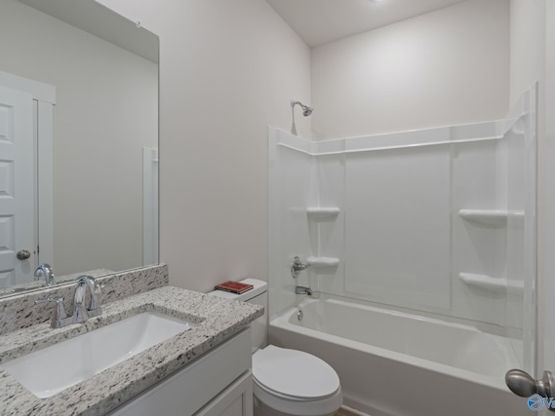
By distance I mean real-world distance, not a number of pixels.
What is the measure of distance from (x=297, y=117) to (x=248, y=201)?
1.03 meters

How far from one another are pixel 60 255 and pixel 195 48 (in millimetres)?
1193

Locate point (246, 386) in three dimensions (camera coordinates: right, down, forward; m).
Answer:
(-0.11, 0.65, 1.02)

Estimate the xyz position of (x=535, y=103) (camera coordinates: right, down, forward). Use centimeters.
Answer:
(120, -48, 132)

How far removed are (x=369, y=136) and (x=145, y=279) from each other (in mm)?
2001

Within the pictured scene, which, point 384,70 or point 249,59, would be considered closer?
point 249,59

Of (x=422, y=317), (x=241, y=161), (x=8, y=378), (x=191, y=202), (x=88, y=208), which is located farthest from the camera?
(x=422, y=317)

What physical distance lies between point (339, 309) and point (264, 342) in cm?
79

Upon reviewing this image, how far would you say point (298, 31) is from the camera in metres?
2.47

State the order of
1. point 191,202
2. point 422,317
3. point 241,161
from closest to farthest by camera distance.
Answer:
point 191,202 → point 241,161 → point 422,317

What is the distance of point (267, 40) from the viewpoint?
2111 mm

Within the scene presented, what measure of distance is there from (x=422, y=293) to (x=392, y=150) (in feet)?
3.80

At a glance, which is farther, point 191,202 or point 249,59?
point 249,59

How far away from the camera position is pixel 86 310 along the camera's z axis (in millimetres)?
969

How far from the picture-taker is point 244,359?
101 centimetres

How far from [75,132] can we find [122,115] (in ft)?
0.71

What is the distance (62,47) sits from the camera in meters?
1.02

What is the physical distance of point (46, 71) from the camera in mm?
978

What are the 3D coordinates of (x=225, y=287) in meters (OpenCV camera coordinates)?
(-0.30, 0.46, 1.62)

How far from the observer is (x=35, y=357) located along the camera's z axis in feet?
2.63

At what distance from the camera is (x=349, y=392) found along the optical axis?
5.79ft

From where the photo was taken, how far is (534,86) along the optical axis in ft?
4.40
